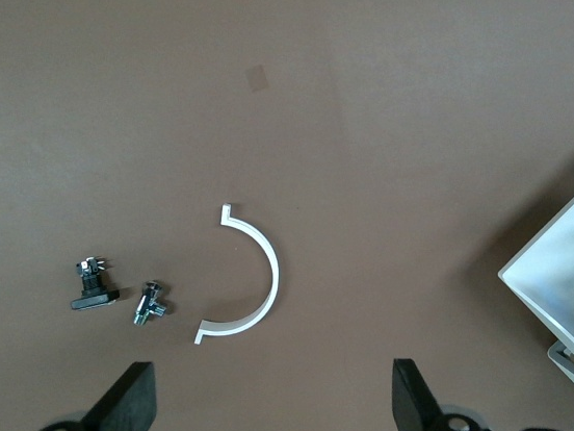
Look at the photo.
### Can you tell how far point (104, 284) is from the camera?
approximately 557 millimeters

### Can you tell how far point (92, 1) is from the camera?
approximately 505 millimeters

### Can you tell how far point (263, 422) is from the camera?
approximately 592 millimeters

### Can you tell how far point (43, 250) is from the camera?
approximately 551 millimeters

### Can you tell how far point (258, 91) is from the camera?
approximately 522 millimeters

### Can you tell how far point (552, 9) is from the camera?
approximately 509 millimeters

